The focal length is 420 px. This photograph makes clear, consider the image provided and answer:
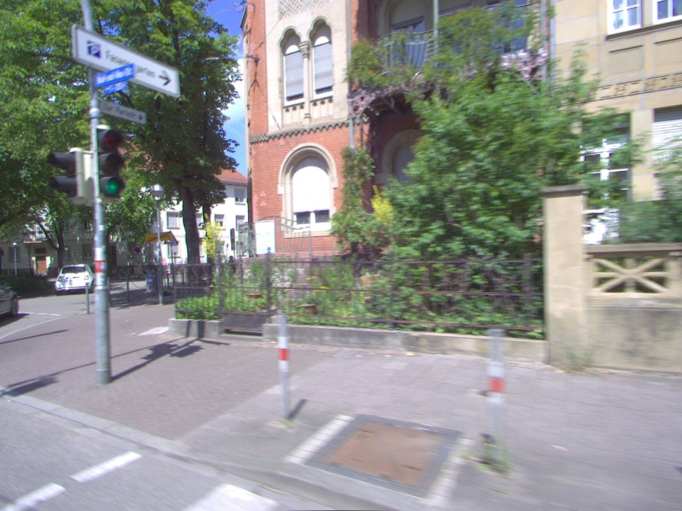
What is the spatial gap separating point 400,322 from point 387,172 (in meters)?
6.69

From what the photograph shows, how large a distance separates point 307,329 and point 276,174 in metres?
8.24

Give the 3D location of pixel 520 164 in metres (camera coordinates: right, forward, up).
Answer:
(2.61, 6.16, 1.27)

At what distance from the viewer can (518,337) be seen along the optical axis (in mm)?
5357

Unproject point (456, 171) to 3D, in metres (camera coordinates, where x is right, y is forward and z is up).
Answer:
(1.57, 5.71, 1.09)

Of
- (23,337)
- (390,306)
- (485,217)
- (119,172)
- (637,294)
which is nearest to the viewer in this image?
(637,294)

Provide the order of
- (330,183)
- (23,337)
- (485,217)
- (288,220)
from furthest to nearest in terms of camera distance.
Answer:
1. (330,183)
2. (288,220)
3. (23,337)
4. (485,217)

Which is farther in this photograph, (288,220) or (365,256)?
(288,220)

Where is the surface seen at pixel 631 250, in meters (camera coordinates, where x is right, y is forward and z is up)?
(3.24, 4.70, 0.05)

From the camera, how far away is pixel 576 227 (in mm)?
4899

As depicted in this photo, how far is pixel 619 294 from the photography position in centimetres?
560

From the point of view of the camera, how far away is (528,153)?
5.65 metres

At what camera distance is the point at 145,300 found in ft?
51.4

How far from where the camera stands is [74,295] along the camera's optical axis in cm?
1968

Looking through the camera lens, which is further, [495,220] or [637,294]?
[495,220]

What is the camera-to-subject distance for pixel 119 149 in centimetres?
515

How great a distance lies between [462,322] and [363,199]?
285 inches

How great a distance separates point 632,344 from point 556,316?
31.5 inches

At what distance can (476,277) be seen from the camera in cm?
569

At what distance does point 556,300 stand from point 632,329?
81 cm

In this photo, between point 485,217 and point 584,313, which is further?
point 485,217

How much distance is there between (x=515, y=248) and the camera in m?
5.48

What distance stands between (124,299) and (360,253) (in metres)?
12.0
